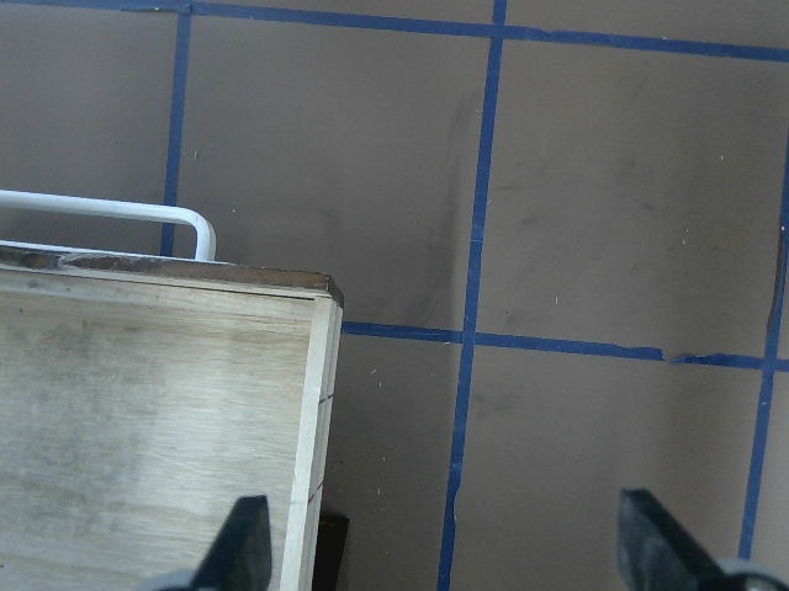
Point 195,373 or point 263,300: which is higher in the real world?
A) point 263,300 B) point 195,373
A
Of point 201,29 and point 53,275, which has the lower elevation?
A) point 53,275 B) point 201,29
B
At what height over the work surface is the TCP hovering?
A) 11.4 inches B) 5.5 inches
A
